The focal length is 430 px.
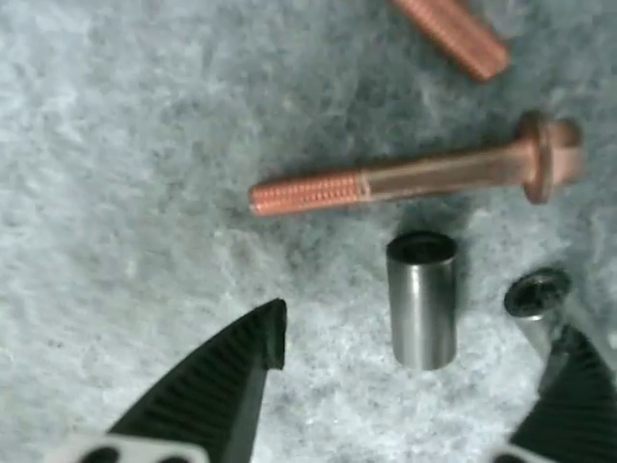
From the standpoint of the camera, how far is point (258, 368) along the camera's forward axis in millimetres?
104

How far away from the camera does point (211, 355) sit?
9.8 cm

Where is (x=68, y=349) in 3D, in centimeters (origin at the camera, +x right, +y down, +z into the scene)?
(-8.9, 4.1, 15.4)

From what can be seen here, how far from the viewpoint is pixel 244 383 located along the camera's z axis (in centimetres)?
9.4

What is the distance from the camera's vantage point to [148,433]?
0.08m

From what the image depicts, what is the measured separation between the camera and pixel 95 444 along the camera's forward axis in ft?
0.22

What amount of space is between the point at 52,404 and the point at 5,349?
0.098 feet

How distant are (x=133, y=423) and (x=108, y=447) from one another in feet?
0.04

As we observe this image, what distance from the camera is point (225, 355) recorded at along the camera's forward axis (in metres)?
0.10

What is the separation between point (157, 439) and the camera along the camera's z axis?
3.03 inches

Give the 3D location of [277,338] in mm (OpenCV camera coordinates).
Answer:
(-11, 27, 111)

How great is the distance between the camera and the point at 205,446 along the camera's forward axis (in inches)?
3.02

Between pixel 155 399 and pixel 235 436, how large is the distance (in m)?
0.02

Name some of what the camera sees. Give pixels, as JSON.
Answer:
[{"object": "upright-lying steel sleeve", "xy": [421, 299]}, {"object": "copper bolt", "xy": [415, 179]}]
